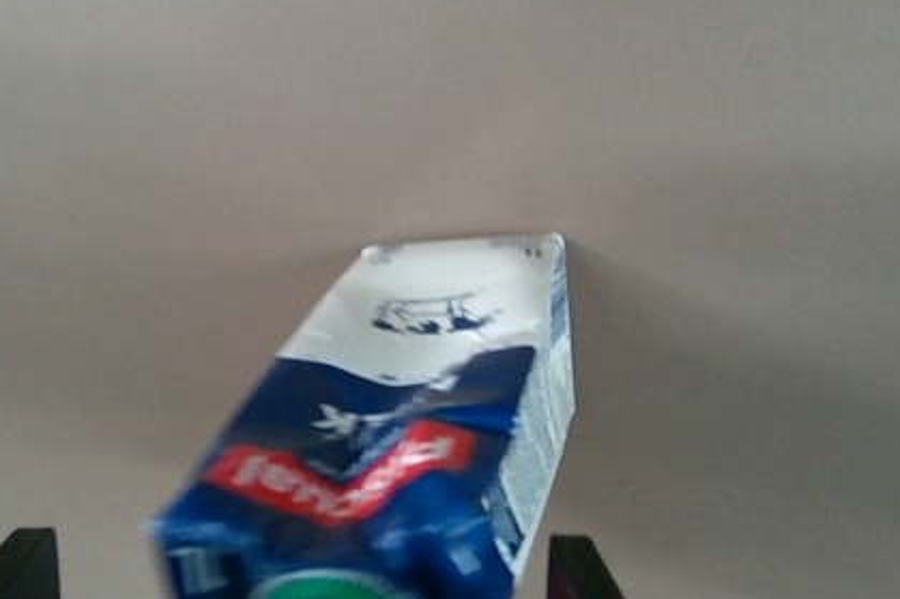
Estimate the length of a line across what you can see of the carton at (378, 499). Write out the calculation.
True span ≈ 7.4 cm
Opposite edges: (175, 499), (546, 499)
Span in the image = 546 - 175 = 371 px
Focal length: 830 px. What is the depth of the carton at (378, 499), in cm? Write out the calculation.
Distance = focal length * true span / span in the image = 830 * 7.4 / 371 = 16.6 cm
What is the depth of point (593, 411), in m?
0.312
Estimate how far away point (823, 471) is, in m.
0.298
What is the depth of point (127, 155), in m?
0.330
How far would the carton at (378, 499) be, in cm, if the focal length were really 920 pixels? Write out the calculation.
Distance = focal length * true span / span in the image = 920 * 7.4 / 371 = 18.4 cm
